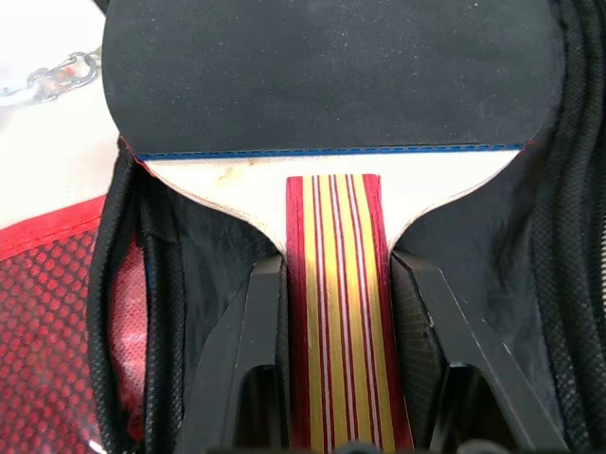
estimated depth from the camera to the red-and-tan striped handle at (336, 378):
77 millimetres
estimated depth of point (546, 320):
112 millimetres
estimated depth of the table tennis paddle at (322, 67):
111 millimetres
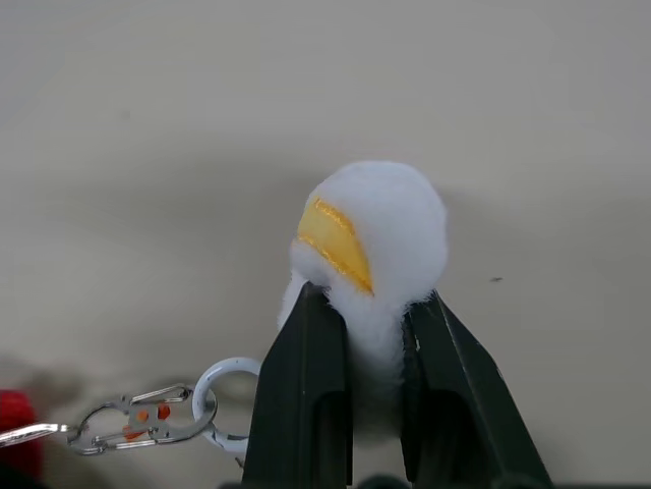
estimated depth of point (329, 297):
74 millimetres
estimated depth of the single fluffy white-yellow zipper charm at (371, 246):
72 millimetres
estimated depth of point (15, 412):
108 millimetres
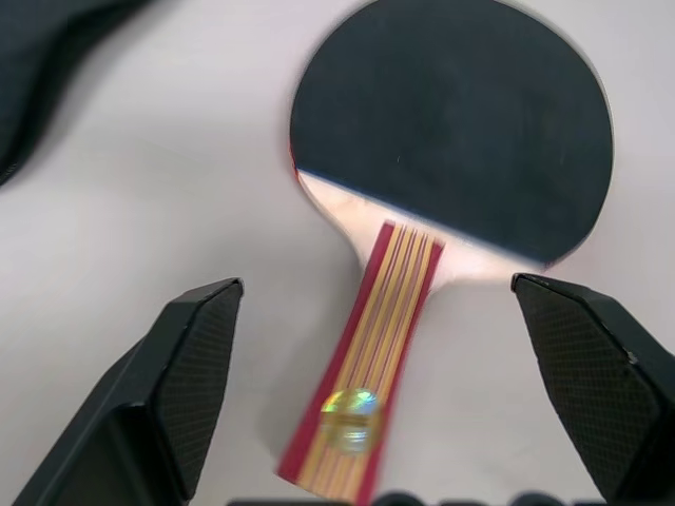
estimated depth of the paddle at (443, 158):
198 millimetres
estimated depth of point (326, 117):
197 millimetres
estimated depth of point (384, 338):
153 millimetres
